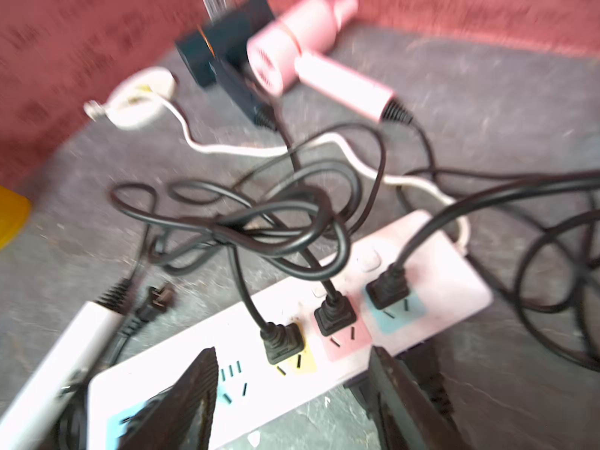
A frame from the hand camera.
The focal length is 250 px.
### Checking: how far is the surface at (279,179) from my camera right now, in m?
0.291 m.

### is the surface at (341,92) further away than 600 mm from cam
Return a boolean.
False

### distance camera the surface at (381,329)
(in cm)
17.8 cm.

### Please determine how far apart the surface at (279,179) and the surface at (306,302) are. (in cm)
14.5 cm.

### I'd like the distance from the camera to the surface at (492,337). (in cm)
18.9 cm.

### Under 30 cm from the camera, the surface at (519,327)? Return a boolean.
True

